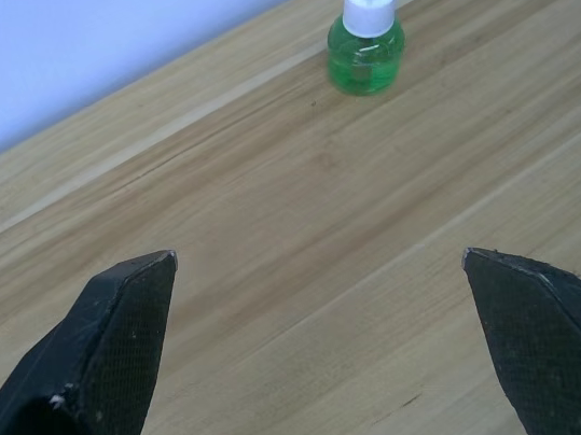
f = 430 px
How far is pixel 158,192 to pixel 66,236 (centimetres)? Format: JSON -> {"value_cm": 5.5}
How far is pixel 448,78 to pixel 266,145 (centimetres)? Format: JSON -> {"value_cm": 11.0}
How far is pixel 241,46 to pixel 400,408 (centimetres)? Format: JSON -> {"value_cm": 22.4}
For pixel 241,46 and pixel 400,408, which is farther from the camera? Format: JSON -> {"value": "pixel 241,46"}
